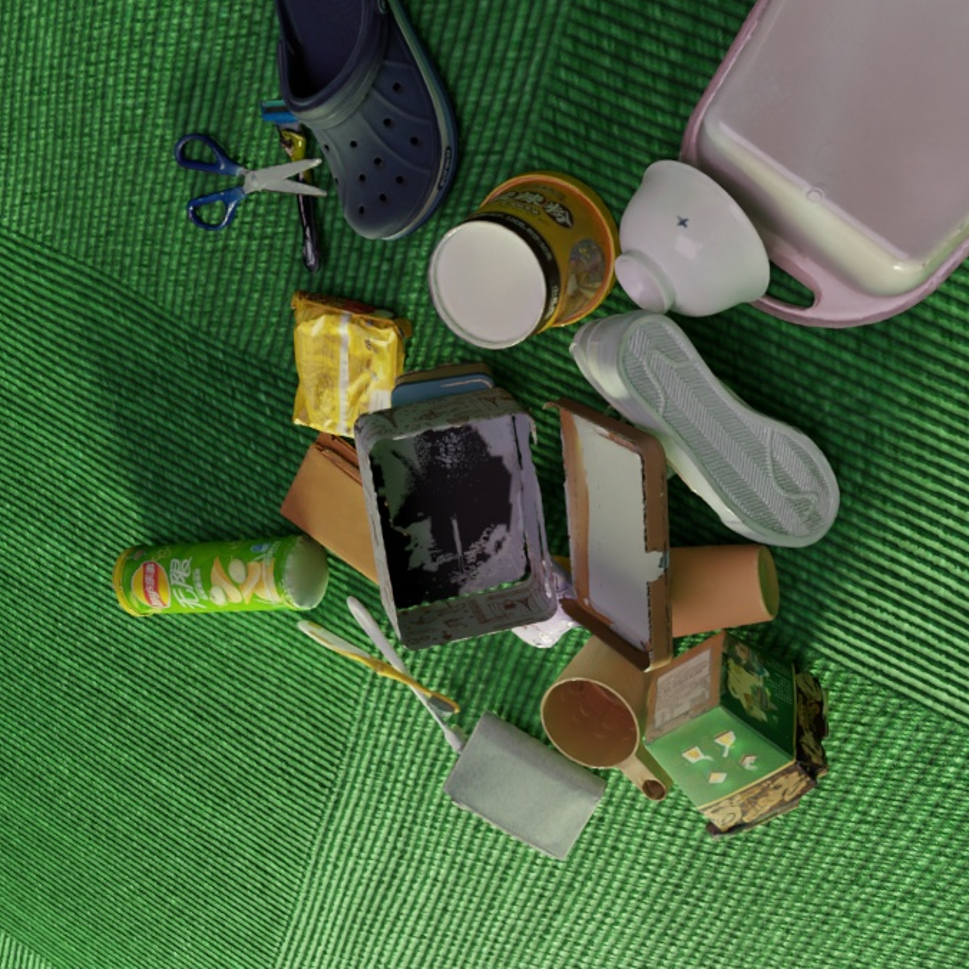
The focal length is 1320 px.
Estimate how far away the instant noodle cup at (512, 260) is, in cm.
95.9
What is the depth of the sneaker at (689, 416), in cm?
94.6
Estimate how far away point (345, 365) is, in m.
1.088
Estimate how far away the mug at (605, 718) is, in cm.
107.4
